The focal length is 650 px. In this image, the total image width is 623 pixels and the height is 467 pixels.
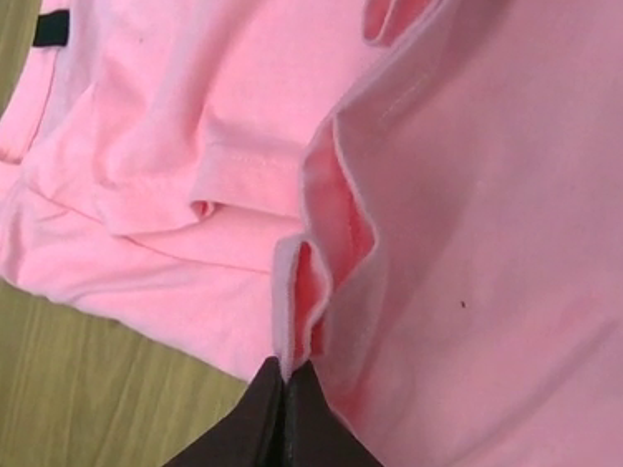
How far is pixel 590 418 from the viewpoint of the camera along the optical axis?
18.8 cm

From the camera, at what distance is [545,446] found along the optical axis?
19.2 centimetres

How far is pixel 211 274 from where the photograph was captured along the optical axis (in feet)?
0.853

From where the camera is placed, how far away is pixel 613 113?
18.6 cm

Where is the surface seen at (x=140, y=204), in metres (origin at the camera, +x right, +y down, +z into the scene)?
(-0.070, -0.011, 0.267)

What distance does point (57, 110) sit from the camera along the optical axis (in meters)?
0.307

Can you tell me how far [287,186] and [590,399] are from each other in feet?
0.400

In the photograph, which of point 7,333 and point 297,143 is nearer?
point 297,143

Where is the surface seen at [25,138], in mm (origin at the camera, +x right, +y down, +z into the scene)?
(-139, -46, 320)

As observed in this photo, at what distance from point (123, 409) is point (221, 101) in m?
0.147

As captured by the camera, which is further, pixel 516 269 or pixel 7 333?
pixel 7 333

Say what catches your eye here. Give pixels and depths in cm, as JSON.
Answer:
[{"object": "pink cloth", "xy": [575, 219], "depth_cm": 19.0}, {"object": "dark neck label", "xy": [50, 30], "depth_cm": 30.9}]

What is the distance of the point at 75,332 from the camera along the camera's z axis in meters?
0.310

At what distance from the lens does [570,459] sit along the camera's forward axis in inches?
7.45

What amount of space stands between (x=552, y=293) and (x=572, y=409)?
0.116ft

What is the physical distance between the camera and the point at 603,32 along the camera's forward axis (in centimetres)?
18.6

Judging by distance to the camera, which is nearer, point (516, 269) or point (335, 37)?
point (516, 269)

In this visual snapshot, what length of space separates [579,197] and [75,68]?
0.230 m
